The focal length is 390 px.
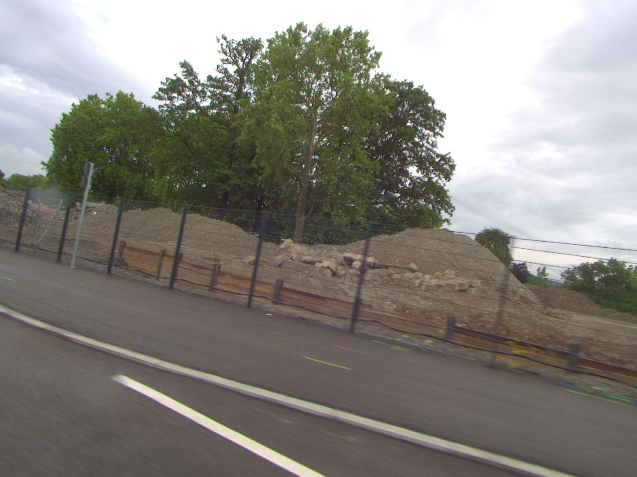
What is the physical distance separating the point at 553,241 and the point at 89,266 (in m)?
12.7

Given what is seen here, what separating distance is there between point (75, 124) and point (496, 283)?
72.9 metres

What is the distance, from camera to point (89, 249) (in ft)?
63.7

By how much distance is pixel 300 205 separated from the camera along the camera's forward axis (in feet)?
120

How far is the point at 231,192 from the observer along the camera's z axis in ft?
152

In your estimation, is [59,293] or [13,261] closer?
[59,293]

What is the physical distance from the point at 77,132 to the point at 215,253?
5624cm

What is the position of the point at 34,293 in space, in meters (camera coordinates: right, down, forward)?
(-4.95, 0.93, 7.00)

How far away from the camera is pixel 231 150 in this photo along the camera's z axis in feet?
145

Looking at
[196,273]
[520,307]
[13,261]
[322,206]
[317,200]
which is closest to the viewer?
[13,261]

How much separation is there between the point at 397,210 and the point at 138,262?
40.1 m

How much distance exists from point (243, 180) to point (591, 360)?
115 ft

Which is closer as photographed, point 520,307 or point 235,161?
point 520,307

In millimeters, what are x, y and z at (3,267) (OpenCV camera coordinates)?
(-7524, 680, 9645)

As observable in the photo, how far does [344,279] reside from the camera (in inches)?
861

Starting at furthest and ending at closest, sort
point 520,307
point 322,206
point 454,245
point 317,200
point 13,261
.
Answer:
point 322,206, point 317,200, point 454,245, point 520,307, point 13,261

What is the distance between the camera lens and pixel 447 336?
949cm

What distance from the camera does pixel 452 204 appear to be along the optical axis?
145 ft

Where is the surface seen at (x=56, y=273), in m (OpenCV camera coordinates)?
(-6.48, 0.85, 9.95)

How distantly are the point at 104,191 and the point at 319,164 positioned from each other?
5842 cm

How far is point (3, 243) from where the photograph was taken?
16.1 m

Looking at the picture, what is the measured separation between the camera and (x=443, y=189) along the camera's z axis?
4448 centimetres
